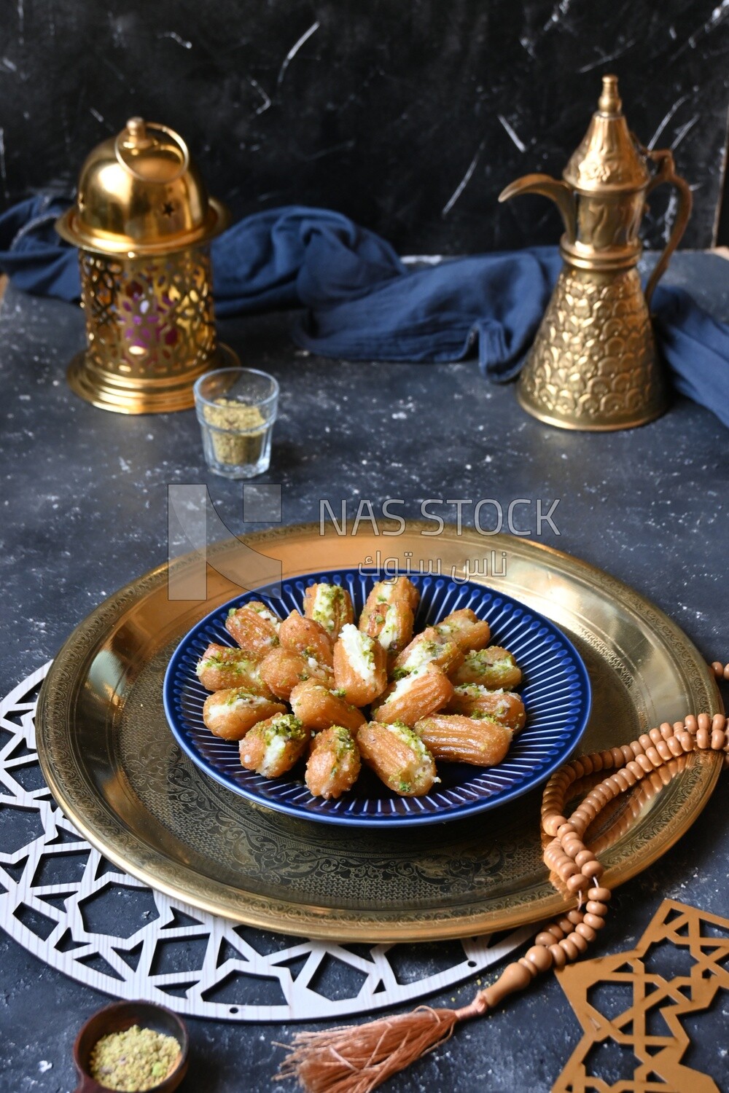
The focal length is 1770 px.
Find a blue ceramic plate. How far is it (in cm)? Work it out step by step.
Pixel: (374, 799)
Edge pixels: (170, 721), (587, 701)
Apparent span = √((587 - 170)² + (721 - 701)²) = 417 px
Actual span ≈ 23.8 cm
Distance = focal length × actual span / apparent span = 1770 × 23.8 / 417 = 101.0 cm
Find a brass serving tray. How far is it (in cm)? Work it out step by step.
Pixel: (337, 863)
Edge pixels: (47, 769), (719, 710)
Apparent span = √((719 - 47)² + (769 - 710)²) = 675 px
Actual span ≈ 38.0 cm
Distance = focal length × actual span / apparent span = 1770 × 38.0 / 675 = 99.6 cm
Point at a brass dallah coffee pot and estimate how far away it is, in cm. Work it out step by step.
Pixel: (600, 282)
Edge pixels: (587, 426), (617, 79)
Apparent span = √((617 - 587)² + (426 - 79)²) = 348 px
Actual span ≈ 26.0 cm
Distance = focal length × actual span / apparent span = 1770 × 26.0 / 348 = 132.2 cm
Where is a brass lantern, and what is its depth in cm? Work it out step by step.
Pixel: (143, 273)
Edge pixels: (141, 118), (146, 411)
Apparent span = √((146 - 141)² + (411 - 118)²) = 293 px
Actual span ≈ 22.2 cm
Distance = focal length × actual span / apparent span = 1770 × 22.2 / 293 = 134.1 cm
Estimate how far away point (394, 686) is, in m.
1.019
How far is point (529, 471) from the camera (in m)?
1.311
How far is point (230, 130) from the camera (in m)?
1.557
